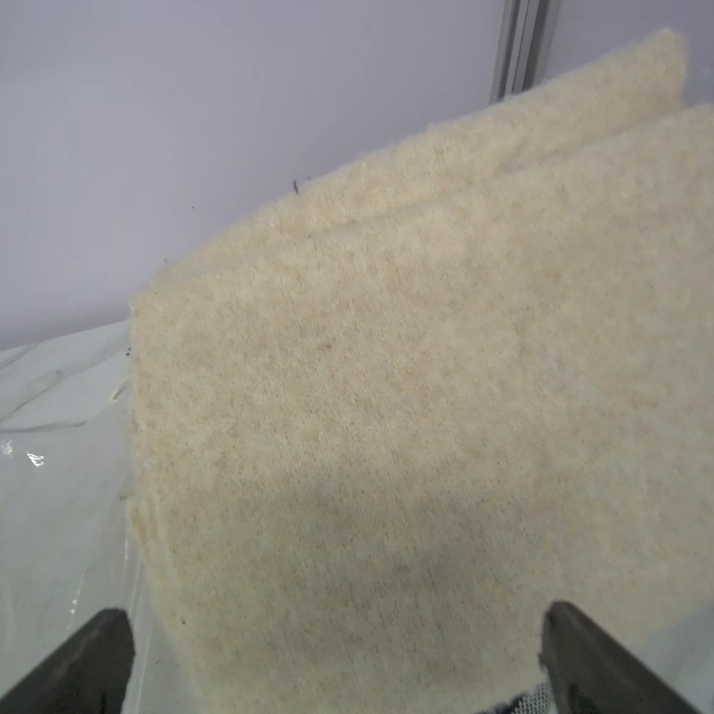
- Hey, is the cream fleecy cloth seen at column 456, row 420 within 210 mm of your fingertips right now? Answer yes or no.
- Yes.
